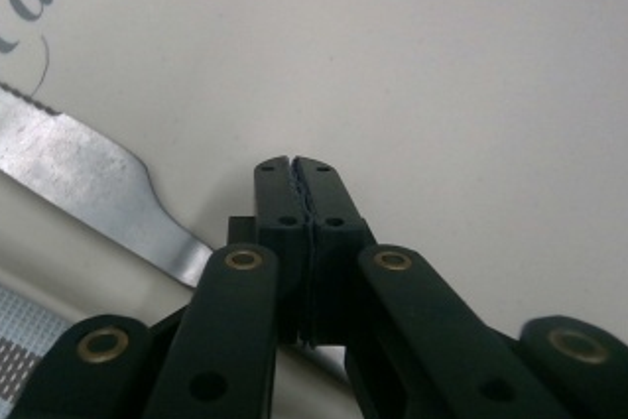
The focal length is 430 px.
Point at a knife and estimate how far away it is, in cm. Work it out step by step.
Position in the image: (30, 140)
Edges: (6, 173), (45, 109)
Span in the image = sqrt((45 - 6)^2 + (173 - 109)^2) = 75 px
True span ≈ 1.9 cm
Depth = focal length * true span / span in the image = 430 * 1.9 / 75 = 10.9 cm
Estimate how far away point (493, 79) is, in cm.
13.4
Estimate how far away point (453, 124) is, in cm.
12.8
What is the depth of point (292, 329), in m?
0.083
